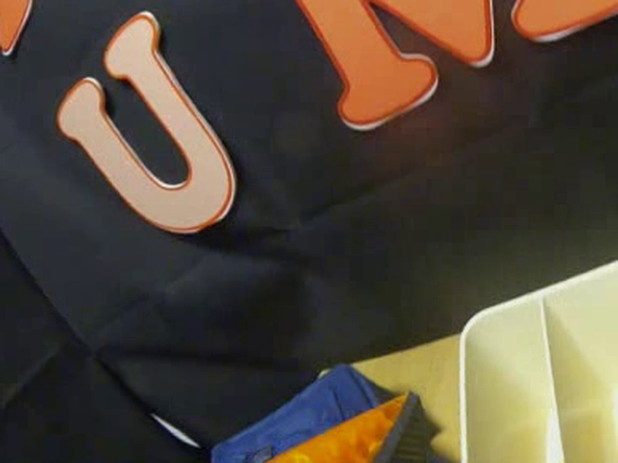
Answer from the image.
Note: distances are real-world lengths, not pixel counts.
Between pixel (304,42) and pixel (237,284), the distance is 15.5 inches.
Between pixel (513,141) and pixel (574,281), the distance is 7.9 inches.
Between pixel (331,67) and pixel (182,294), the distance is 17.3 inches.
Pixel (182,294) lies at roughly 30.1 inches from the camera.
